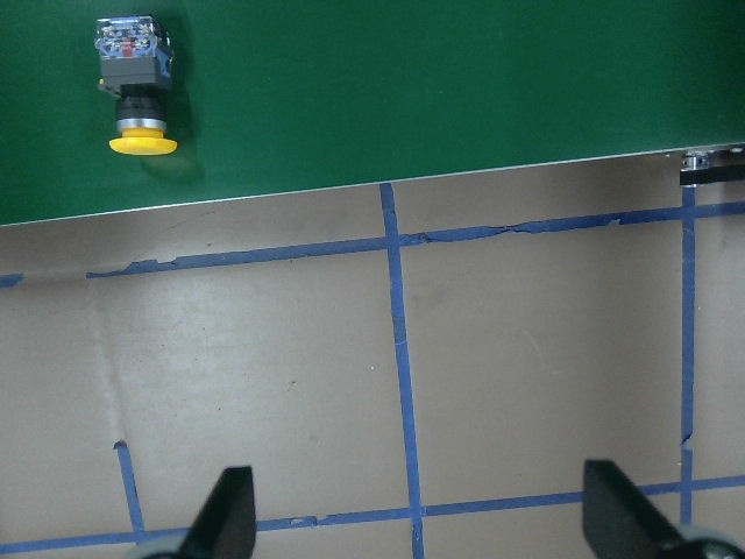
**do i go right to grab the yellow button? (Y/N)**
N.

**Which direction, up or down in its own view, must the hand go to point right at the yellow button? Use a full sentence.**
Aiming the end effector at the yellow button requires, in the camera image, a move up.

**The yellow button: still ahead of the fingertips after they advance 30 cm in the direction they face? (Y/N)**
N.

